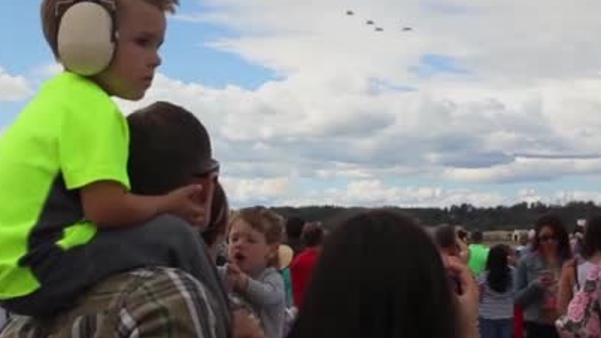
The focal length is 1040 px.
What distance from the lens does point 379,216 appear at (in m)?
2.29

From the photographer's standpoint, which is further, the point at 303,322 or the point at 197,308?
the point at 303,322

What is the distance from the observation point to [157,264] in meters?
1.98

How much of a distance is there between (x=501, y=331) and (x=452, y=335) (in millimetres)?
10017

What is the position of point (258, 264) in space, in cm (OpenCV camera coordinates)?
(-22, 49, 537)

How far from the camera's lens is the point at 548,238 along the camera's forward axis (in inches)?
399

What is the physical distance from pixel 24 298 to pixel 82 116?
1.23 ft

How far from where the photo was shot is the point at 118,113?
212cm

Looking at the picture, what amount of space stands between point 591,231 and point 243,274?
4.38m

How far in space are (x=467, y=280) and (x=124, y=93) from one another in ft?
4.53

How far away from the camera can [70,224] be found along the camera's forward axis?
2.04 metres

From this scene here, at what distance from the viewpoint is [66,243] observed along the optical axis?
6.57 ft

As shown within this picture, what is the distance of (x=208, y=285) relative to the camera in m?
2.03

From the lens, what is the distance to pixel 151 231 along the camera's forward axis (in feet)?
6.63

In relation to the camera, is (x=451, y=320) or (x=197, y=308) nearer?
(x=197, y=308)

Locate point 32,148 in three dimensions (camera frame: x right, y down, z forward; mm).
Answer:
(-538, -42, 2065)

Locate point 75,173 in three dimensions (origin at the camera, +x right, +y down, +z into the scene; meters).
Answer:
(-0.44, 0.01, 2.00)

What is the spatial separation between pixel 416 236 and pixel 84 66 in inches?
31.3

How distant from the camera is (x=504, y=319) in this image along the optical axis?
39.2 feet

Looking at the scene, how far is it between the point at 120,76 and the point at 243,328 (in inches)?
23.4
